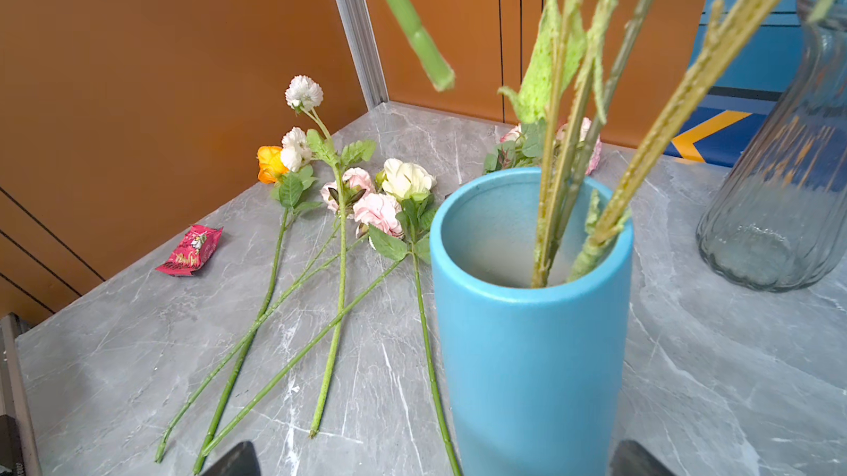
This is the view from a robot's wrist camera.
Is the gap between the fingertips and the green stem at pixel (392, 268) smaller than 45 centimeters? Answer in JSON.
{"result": true}
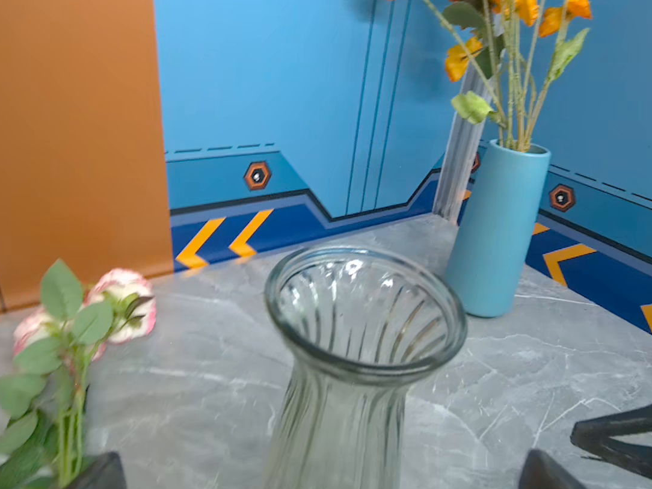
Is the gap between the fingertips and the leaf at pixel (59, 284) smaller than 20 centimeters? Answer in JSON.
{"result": false}
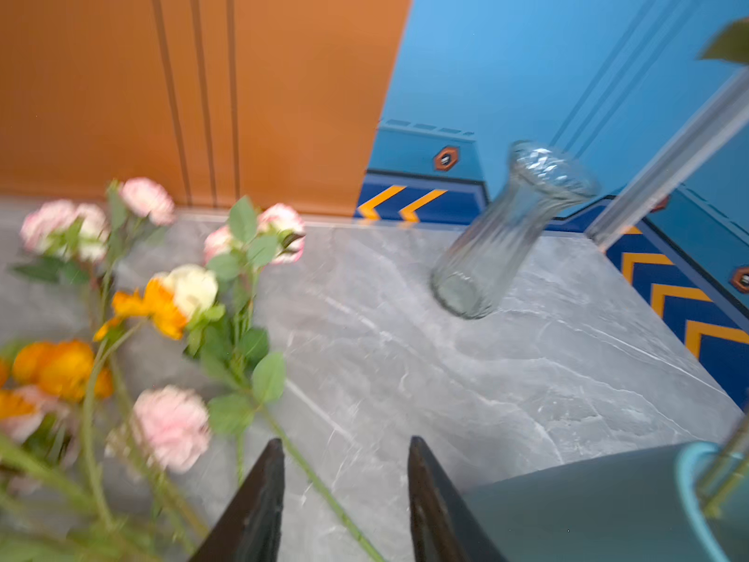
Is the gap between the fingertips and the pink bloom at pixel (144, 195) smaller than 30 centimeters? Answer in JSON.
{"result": false}
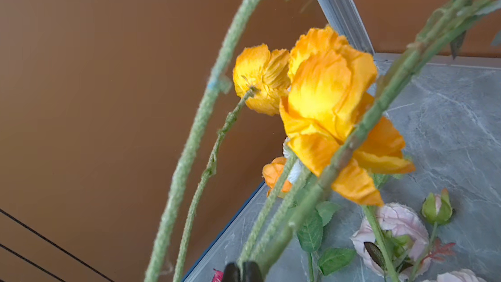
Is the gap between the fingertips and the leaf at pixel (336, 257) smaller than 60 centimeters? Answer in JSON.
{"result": true}
